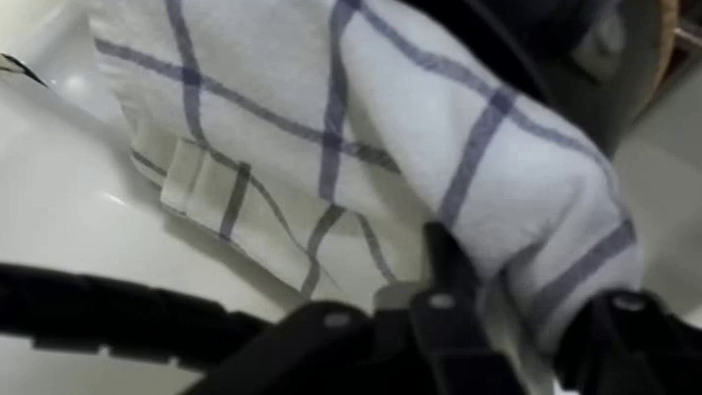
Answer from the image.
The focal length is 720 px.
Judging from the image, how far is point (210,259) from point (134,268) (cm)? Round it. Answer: It comes to 3 centimeters.
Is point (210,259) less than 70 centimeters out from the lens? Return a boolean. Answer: true
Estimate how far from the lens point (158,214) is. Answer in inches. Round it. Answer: I'd estimate 12 inches.
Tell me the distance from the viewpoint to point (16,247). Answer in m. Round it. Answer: 0.30 meters, roughly.
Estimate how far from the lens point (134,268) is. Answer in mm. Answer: Roughly 295 millimeters from the viewpoint.
